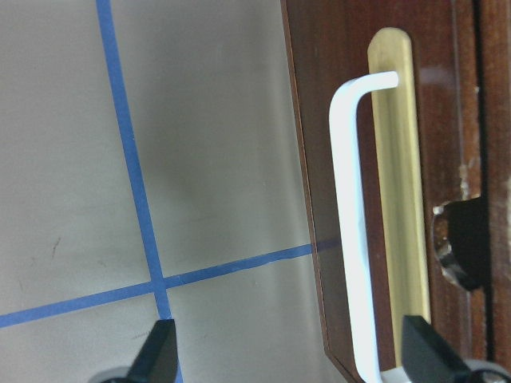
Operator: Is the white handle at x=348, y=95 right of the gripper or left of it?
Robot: right
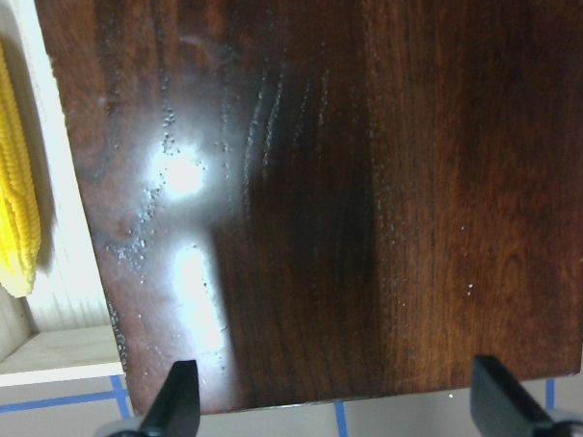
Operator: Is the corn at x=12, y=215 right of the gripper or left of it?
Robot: left
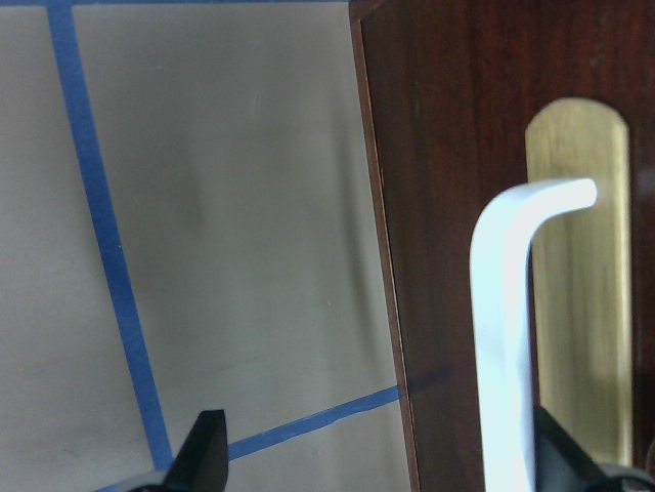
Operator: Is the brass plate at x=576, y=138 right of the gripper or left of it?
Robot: right
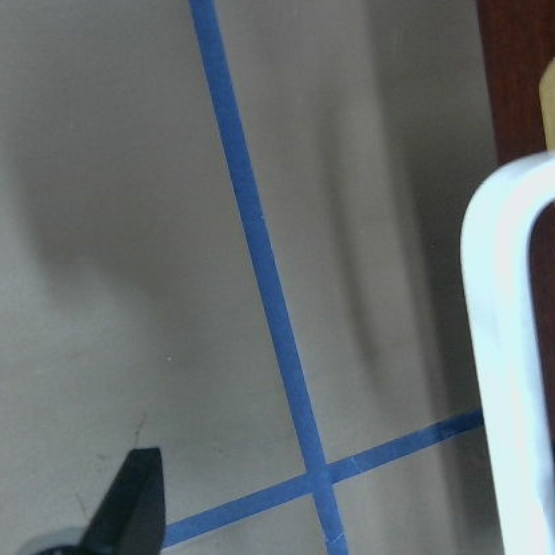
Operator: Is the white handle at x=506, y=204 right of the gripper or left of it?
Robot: right
